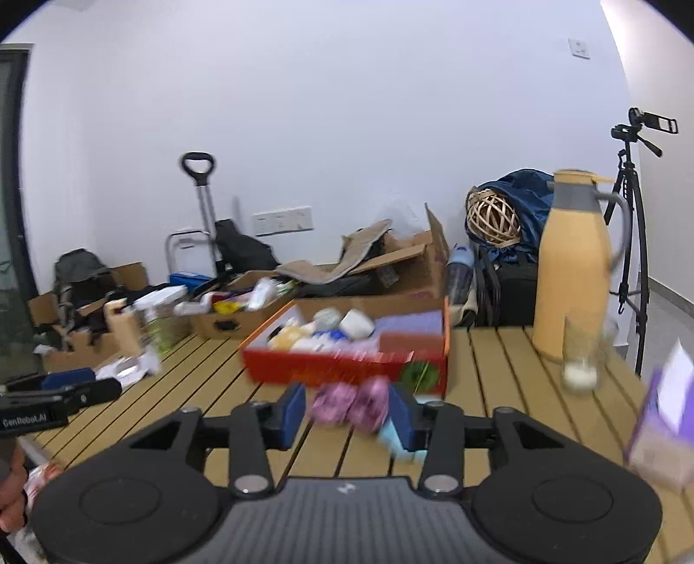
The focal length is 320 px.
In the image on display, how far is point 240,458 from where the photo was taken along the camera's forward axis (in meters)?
0.065

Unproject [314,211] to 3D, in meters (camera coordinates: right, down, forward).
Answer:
(-0.134, -0.394, 1.205)

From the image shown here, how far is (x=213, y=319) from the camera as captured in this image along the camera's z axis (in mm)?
719

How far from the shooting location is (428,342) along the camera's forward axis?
0.459 meters

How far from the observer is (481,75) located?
0.862m

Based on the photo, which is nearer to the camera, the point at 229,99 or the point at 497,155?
the point at 497,155

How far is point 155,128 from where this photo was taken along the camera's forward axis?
1.171 m

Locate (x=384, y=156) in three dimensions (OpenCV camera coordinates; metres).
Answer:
(0.131, -0.568, 1.069)

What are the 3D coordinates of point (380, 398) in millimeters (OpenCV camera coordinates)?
(37, 100, 369)

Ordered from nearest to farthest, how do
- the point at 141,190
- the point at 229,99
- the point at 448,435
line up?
the point at 448,435 → the point at 229,99 → the point at 141,190

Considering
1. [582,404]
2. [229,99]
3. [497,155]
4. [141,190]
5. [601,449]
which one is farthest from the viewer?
[141,190]

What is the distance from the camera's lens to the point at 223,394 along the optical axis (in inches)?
20.14

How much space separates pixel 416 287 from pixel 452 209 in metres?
0.463

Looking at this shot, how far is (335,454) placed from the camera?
36.7 centimetres

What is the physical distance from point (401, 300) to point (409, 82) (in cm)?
87.0

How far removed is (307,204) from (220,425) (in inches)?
47.57

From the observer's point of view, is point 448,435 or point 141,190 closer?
point 448,435

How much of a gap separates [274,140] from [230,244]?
1.510ft

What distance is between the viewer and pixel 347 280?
0.743 m

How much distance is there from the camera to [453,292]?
749 mm

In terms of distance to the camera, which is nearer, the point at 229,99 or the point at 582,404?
the point at 582,404

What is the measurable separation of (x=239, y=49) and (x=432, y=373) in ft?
4.768

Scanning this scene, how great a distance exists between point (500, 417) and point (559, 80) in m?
1.376
